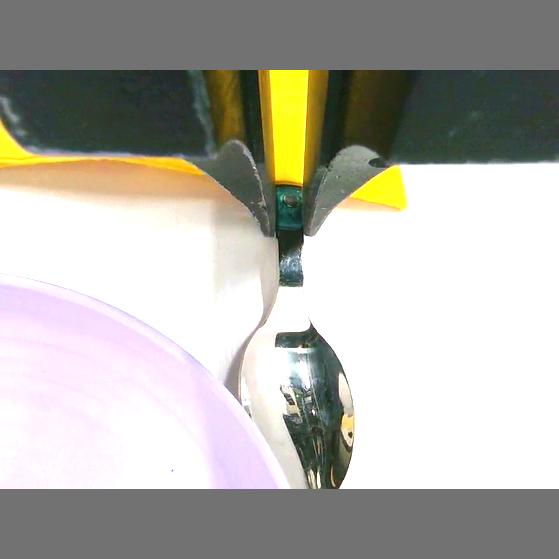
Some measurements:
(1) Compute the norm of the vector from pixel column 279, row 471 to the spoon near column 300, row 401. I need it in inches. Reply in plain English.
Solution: About 1.0in apart.
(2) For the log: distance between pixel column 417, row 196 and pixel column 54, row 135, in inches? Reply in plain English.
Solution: About 7.3in apart.
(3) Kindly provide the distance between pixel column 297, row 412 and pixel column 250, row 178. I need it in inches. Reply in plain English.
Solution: ~3.0in
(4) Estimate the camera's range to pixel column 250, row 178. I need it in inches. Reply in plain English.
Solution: Pixel column 250, row 178 sits about 3.4in away.
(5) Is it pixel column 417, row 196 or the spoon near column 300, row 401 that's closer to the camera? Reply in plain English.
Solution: That's the spoon near column 300, row 401.
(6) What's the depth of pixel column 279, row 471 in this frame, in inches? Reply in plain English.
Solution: I'd estimate 3.7in.
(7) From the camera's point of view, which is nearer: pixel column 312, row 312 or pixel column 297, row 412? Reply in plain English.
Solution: That would be pixel column 297, row 412.
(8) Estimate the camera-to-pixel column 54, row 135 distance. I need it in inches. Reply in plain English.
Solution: 1.3in, roughly.
